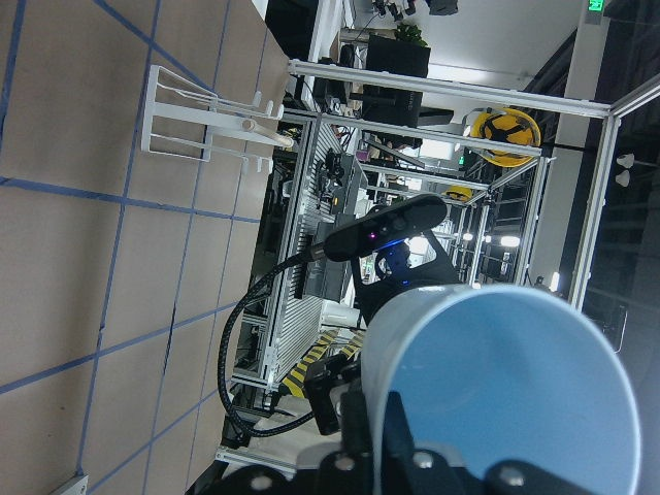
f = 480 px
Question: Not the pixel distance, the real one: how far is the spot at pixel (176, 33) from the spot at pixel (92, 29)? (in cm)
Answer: 21.0

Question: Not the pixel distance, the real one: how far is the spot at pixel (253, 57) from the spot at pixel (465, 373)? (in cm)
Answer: 107.8

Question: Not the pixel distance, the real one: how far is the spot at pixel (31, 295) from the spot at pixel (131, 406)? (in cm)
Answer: 37.8

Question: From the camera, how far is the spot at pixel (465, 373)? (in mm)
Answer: 205

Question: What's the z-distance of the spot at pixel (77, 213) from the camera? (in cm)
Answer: 62.7

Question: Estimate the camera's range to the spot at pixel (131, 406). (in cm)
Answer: 87.3

